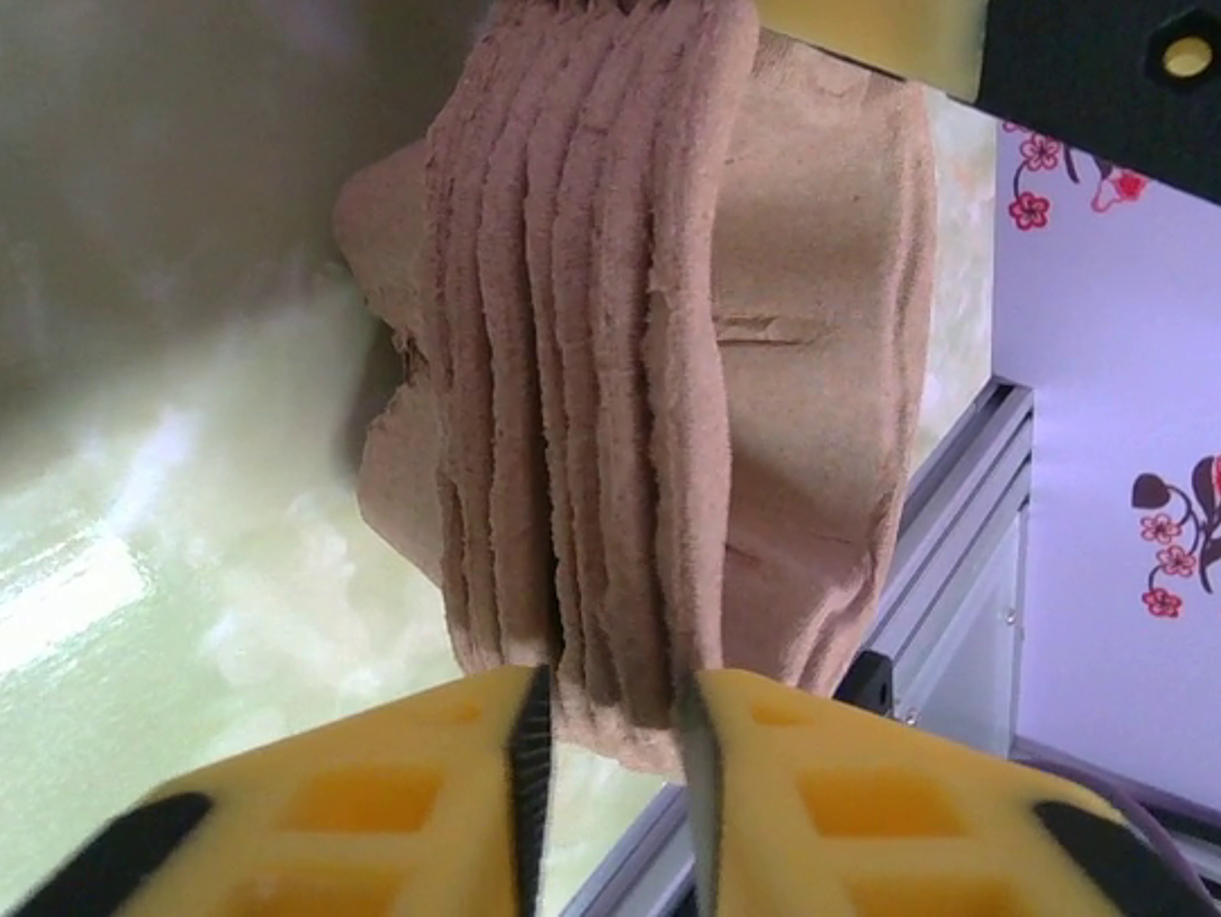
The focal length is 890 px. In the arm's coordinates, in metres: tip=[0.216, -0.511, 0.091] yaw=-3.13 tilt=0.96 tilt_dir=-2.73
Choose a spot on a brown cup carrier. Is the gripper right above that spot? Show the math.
Brown cup carrier: pixel (645, 262)
Spot straight below the gripper: (598, 644)
Gap right in the picture ≈ 0.000 m
Gap up in the picture ≈ 0.042 m
Picture right, in the arm's axes = (cos(yaw), sin(yaw)) = (cos(-3.13), sin(-3.13)) = (-1.000, -0.012)
Picture up, in the arm's axes = (-sin(yaw), cos(yaw)) = (0.012, -1.000)
Move = gap right * picture right + gap up * picture up = 0.000 * (-1.000, -0.012) + 0.042 * (0.012, -1.000) = (0.001, -0.042) m
Goal = tip + move = (0.216, -0.511) + (0.001, -0.042) = (0.217, -0.553) m
Distance to move = sqrt(0.001^2 + (-0.042)^2) = 0.042 m
Lined up (within 0.02 m)? 0.042 >= 0.02, so no
